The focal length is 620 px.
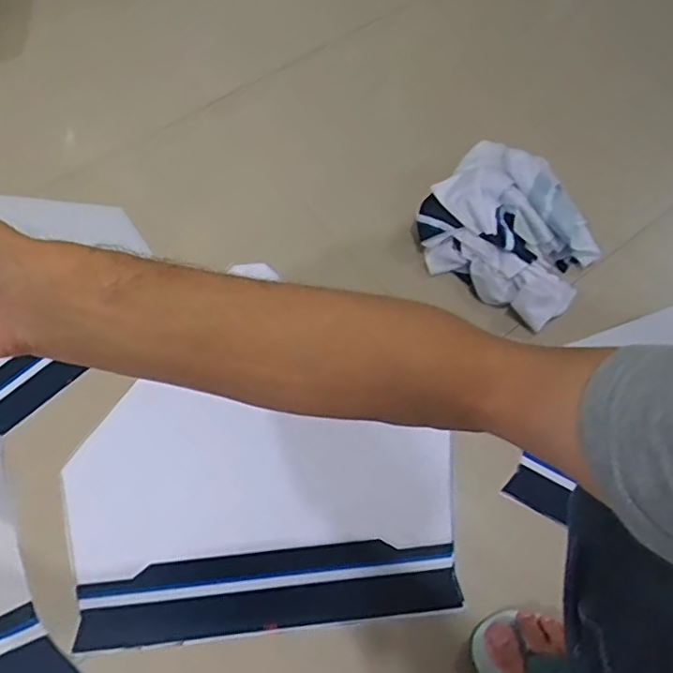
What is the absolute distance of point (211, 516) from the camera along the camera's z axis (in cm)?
71.0

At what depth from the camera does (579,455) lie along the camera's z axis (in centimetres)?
30.3

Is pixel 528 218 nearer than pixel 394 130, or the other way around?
pixel 528 218

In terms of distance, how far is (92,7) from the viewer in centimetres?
113.3

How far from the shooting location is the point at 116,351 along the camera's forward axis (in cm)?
30.8

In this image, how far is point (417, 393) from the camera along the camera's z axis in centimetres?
35.4

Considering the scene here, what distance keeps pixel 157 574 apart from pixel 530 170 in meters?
0.74

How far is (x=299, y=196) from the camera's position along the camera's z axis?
115.9 cm

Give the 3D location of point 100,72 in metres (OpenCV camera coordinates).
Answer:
(-0.458, -0.512, 1.203)

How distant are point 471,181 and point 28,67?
0.83 m

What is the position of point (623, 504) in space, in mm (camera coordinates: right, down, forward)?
(137, 80, 295)

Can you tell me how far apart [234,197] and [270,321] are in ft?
3.15

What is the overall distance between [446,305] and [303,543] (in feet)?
1.28

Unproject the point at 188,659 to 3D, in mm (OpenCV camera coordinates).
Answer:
(-156, 341, 654)

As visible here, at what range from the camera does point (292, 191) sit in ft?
3.81

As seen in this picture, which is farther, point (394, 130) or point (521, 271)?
point (394, 130)

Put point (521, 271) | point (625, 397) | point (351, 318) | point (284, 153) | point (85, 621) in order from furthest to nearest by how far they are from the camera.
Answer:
point (284, 153)
point (521, 271)
point (85, 621)
point (351, 318)
point (625, 397)

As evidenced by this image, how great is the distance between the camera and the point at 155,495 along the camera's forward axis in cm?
70.5

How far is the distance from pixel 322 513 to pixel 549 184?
58.2cm

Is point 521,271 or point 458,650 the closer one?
point 458,650

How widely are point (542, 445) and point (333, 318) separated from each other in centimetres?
13.2

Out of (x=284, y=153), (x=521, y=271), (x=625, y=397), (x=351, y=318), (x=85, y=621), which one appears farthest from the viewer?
(x=284, y=153)

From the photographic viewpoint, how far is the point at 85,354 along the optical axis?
12.06 inches
